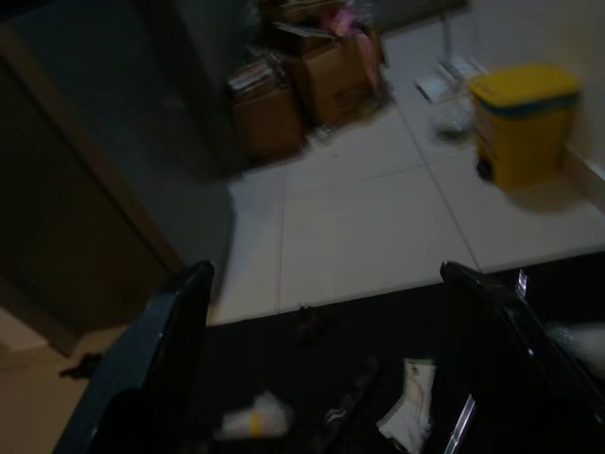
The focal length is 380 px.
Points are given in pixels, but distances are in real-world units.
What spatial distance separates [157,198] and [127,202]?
0.081m

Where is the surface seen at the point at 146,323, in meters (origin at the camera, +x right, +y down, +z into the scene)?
(-0.030, 0.018, 0.072)

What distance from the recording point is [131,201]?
0.838 meters

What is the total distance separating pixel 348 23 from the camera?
4.723 feet

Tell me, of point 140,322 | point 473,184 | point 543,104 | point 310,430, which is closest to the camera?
point 140,322

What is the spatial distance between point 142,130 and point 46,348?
2.333 feet

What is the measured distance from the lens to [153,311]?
2.92 inches

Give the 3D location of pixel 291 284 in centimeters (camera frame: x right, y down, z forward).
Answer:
(-4.0, 15.6, 107.5)

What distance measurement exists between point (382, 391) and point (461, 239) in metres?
0.461

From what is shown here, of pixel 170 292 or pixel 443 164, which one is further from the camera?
pixel 443 164

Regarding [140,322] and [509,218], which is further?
[509,218]

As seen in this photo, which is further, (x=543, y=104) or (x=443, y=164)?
(x=443, y=164)

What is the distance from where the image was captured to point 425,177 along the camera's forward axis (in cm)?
123.8

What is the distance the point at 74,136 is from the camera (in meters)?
0.746

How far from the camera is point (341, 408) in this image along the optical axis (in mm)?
759

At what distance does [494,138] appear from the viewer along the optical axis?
1004 mm

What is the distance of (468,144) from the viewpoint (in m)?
1.300

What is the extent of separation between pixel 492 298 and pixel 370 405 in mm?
764

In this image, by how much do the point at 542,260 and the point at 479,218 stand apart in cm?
20.1

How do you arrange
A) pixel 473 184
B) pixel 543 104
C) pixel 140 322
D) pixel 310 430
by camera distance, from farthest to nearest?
pixel 473 184 → pixel 543 104 → pixel 310 430 → pixel 140 322

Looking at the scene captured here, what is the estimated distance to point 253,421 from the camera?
754 millimetres

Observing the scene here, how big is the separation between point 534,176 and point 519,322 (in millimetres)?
1170

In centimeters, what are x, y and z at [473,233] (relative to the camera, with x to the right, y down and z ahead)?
(44.8, 1.0, 100.8)
